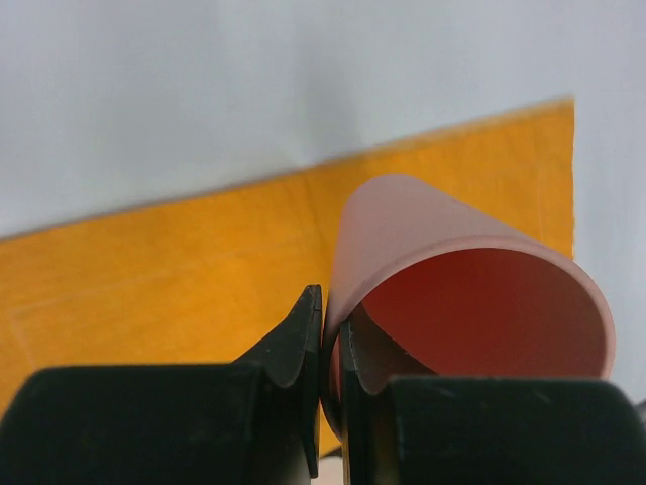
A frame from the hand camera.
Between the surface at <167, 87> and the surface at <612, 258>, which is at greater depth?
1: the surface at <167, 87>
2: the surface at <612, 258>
2
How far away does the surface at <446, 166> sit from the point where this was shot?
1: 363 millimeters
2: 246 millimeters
1
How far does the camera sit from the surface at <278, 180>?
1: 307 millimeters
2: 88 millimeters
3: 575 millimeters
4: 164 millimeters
1
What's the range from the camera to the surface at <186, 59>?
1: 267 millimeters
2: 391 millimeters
1
